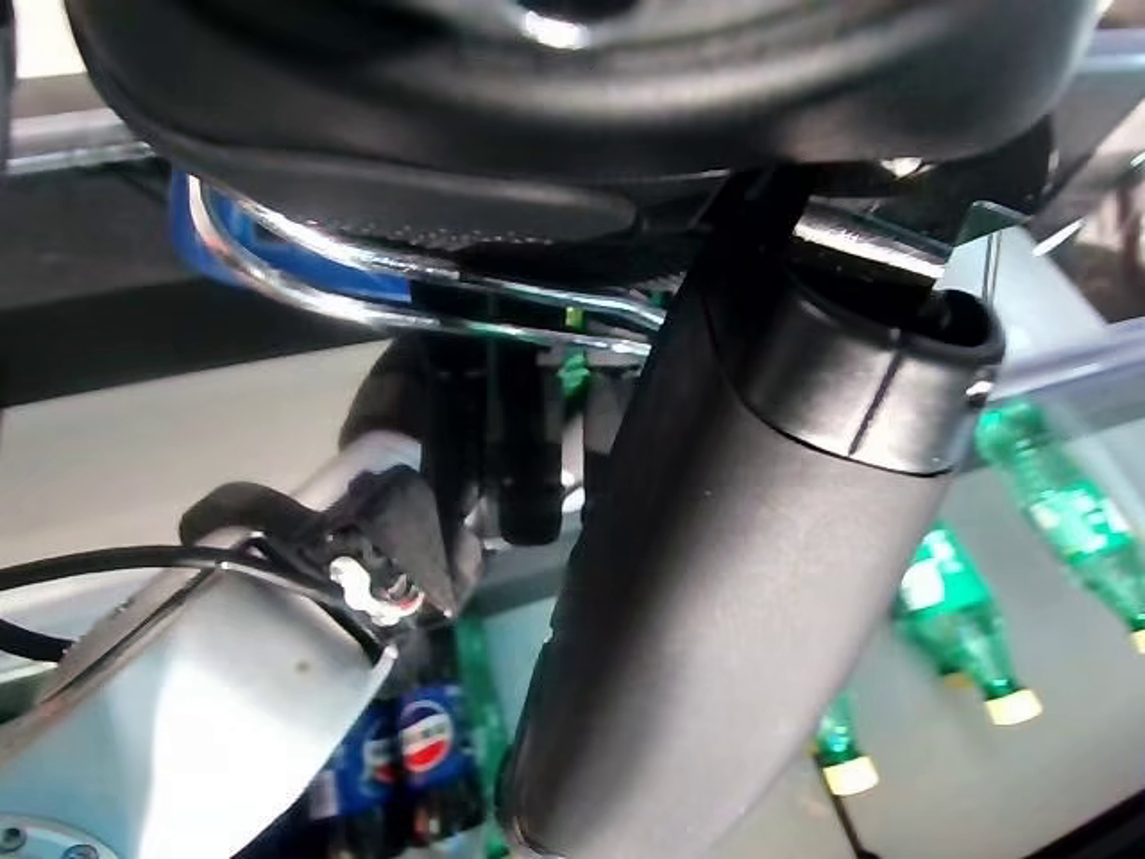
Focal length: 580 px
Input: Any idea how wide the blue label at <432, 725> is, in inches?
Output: Around 1.9 in.
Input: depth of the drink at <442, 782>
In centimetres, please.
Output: Around 44.7 cm.
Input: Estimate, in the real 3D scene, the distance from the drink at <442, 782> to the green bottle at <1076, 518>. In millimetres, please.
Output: Around 530 mm.
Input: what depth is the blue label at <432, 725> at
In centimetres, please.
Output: Around 46.2 cm.
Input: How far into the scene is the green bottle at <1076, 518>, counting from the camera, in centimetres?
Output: Around 45.4 cm.
